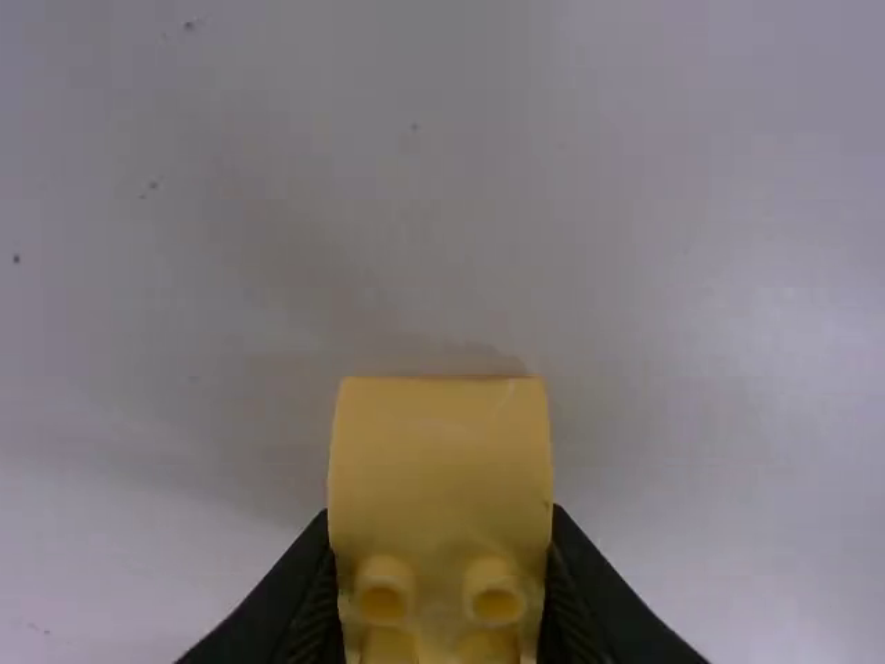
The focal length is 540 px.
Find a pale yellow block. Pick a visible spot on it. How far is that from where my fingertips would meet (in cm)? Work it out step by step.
Where the fingertips would meet: at (448, 537), depth ≈ 9.5 cm
Pale yellow block: at (440, 471), depth ≈ 7.7 cm
Forward = object depth - fingertip depth = 7.7 - 9.5 = -1.8 cm
Right of the fingertips ≈ -0.1 cm
Down from the fingertips ≈ -1.6 cm
Distance = √(forward² + right² + down²) = √((-1.8)² + (-0.1)² + (-1.6)²) = 2.4 cm
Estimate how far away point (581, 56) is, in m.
0.07
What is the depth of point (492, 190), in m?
0.07
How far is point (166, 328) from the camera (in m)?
0.08
